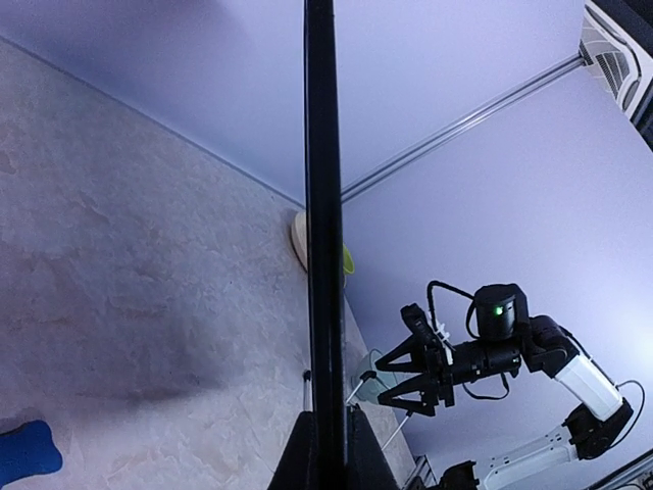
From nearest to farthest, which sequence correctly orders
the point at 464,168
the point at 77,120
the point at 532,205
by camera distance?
the point at 77,120, the point at 532,205, the point at 464,168

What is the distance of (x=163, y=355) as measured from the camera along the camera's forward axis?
330 millimetres

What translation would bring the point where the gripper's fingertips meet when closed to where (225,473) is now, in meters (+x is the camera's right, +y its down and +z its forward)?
(-0.105, 0.182, 0.215)

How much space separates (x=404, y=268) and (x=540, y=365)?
525 millimetres

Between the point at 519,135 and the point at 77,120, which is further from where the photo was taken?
the point at 519,135

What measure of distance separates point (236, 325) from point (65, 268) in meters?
0.242

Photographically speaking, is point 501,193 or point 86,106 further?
point 501,193

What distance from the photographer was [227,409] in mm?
364

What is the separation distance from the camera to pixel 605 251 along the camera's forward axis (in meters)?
0.699

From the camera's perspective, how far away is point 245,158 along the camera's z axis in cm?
74.3

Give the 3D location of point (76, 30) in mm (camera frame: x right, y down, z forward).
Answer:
(-341, -292, 343)

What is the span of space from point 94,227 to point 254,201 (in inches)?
15.79

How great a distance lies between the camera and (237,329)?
460 millimetres

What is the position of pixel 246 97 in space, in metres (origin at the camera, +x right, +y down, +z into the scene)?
(-0.144, -0.263, 0.595)

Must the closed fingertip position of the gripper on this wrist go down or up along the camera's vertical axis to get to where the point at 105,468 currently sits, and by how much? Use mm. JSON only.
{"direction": "down", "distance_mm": 123}

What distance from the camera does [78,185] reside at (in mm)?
324

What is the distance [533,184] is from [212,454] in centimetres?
89.5

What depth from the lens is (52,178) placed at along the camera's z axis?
293 mm

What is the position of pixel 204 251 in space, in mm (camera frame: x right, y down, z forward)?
(-171, 8, 483)

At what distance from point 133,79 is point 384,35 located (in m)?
0.436

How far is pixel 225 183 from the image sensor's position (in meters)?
0.637

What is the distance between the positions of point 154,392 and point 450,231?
30.80 inches

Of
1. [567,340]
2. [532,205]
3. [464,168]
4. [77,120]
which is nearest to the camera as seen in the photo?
[77,120]

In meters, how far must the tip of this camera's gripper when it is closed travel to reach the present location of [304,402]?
0.447

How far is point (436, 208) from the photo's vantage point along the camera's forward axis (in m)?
0.917

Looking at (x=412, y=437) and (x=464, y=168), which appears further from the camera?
(x=464, y=168)

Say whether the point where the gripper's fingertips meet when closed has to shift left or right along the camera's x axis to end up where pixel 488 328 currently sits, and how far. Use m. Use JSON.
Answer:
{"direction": "right", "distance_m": 0.213}
